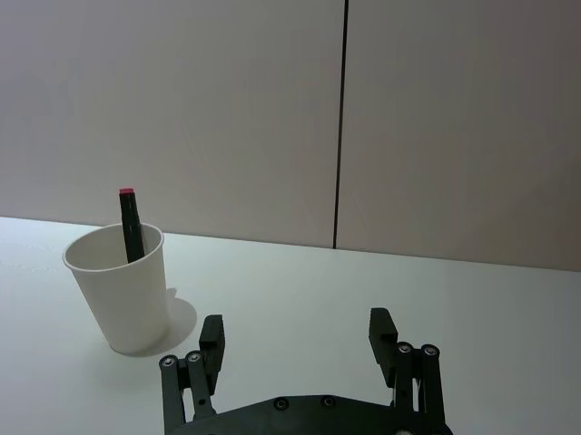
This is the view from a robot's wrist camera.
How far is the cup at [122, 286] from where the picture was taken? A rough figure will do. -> 12in
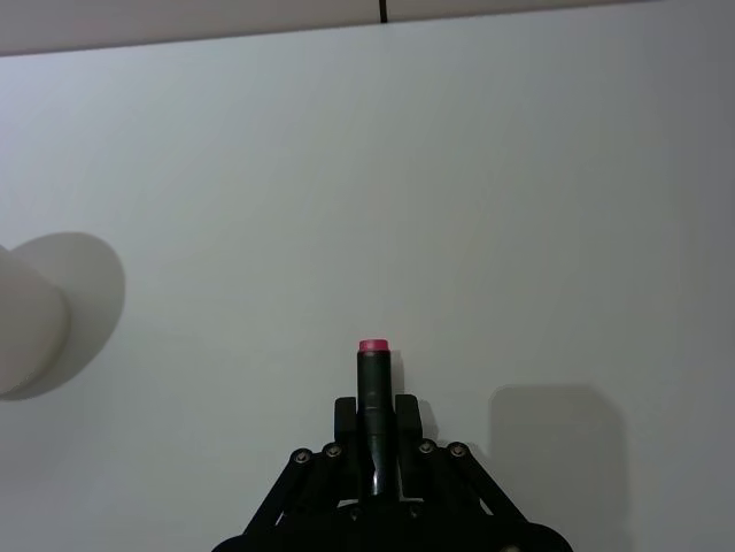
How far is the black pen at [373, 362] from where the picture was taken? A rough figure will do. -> 7in
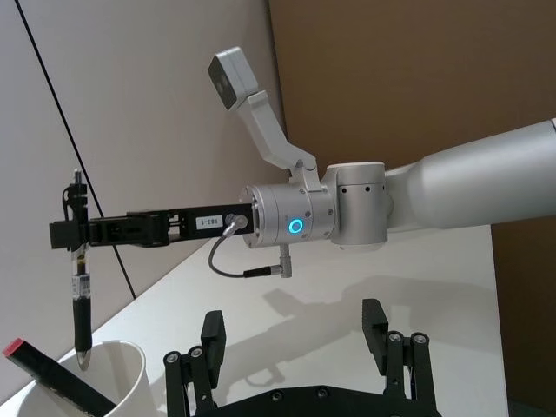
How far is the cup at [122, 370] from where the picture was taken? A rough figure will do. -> 12in
